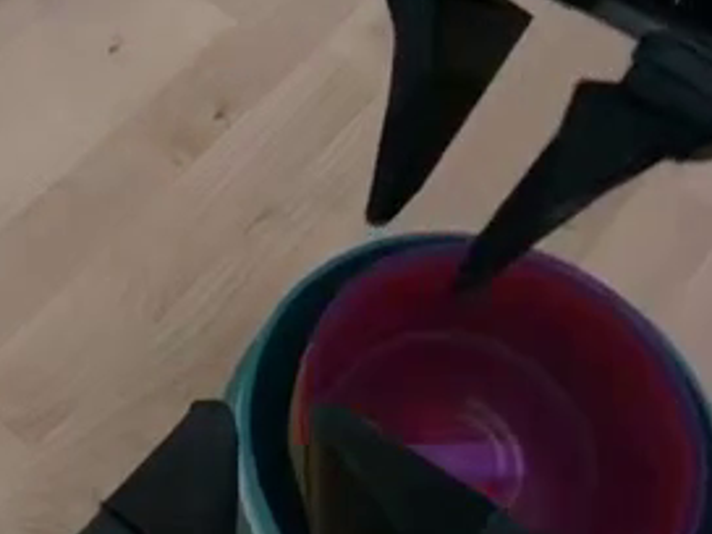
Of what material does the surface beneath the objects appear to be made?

Wood

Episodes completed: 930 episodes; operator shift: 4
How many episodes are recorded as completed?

A total of 930 episodes have been completed.

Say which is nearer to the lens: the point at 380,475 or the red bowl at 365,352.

the point at 380,475

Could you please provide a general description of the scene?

A red and purple round container is nested inside a teal one on a light wooden surface. Dark, tapered gripper fingers extend into view from the top right and the bottom of the image. Some of the fingers reach over or into the containers.

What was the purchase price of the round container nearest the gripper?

The photo cannot show that.

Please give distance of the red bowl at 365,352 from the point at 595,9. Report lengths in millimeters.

127 mm

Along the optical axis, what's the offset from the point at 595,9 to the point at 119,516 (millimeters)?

-151 mm

